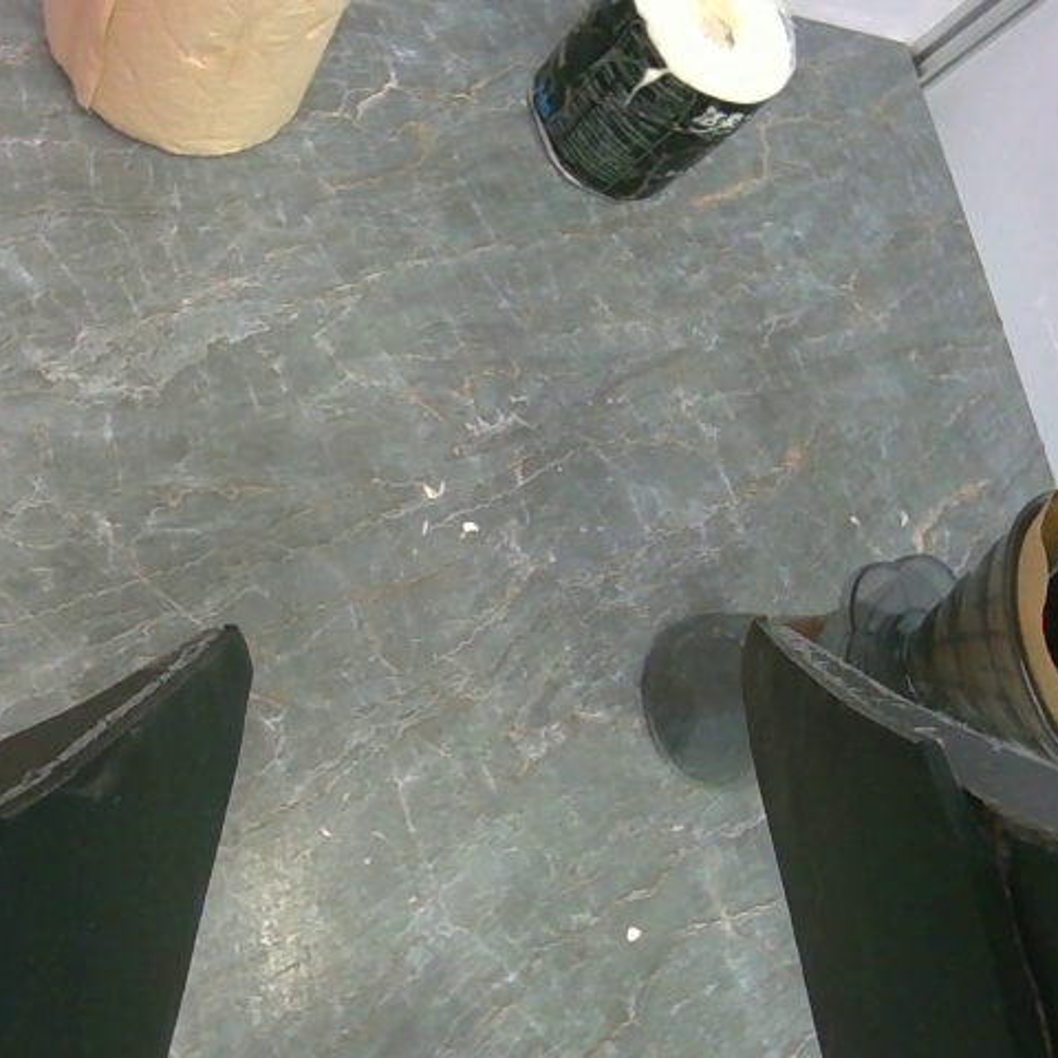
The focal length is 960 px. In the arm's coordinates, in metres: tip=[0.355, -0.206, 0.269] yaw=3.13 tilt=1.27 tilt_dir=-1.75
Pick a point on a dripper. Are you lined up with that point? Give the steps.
Dripper: pixel (968, 651)
Going straight down, the gripper lands at: (187, 781)
Error right in the picture ≈ 0.221 m
Error up in the picture ≈ 0.037 m
Picture right, in the arm's axes = (cos(yaw), sin(yaw)) = (cos(3.13), sin(3.13)) = (-1.000, 0.012)
Picture up, in the arm's axes = (-sin(yaw), cos(yaw)) = (-0.012, -1.000)
Move = error right * picture right + error up * picture up = 0.221 * (-1.000, 0.012) + 0.037 * (-0.012, -1.000) = (-0.221, -0.034) m
Target = tip + move = (0.355, -0.206) + (-0.221, -0.034) = (0.134, -0.240) m
Distance to move = sqrt((-0.221)^2 + (-0.034)^2) = 0.224 m
Lined up (within 0.02 m)? 0.224 >= 0.02, so no
